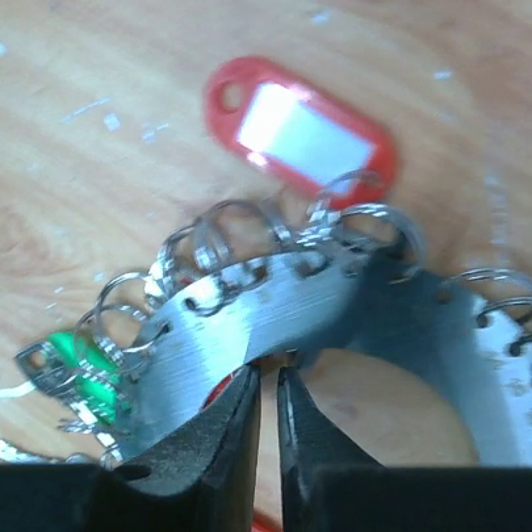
Question: Check whether the red tag @ (298, 134) measures more than 40 millimetres from side to side.
Answer: no

Question: real length of the red tag @ (298, 134)?
Answer: 50 millimetres

